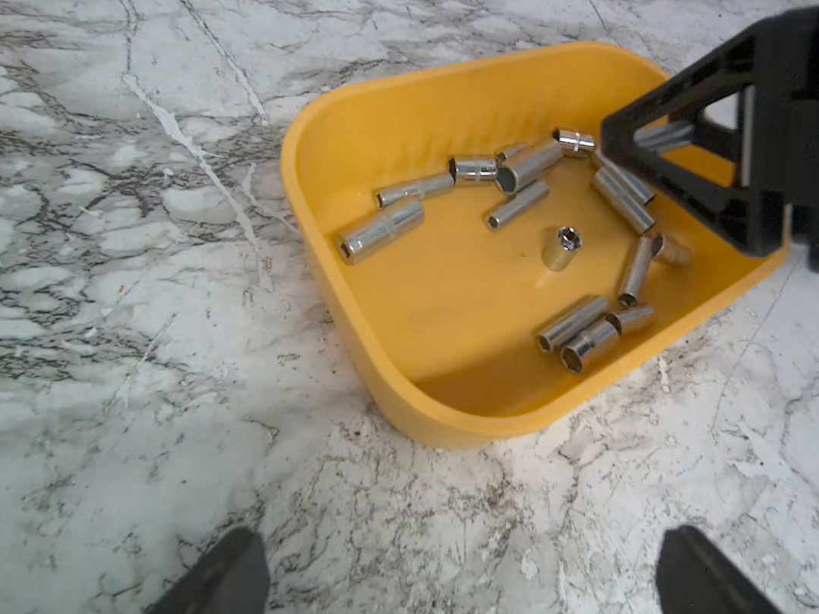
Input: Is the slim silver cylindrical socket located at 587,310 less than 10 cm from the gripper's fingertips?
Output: No.
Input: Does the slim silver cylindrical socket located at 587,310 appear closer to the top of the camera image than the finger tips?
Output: Yes.
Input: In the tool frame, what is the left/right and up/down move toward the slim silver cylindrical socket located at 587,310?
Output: 7.0 cm to the right, 5.5 cm down.
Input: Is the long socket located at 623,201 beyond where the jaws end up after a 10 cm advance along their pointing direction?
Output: Yes.
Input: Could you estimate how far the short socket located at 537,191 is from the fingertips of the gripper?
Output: 22.5 cm.
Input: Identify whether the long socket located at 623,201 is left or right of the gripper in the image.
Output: Right.
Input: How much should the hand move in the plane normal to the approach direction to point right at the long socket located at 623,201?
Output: 10.3 cm to the right, 2.4 cm down.
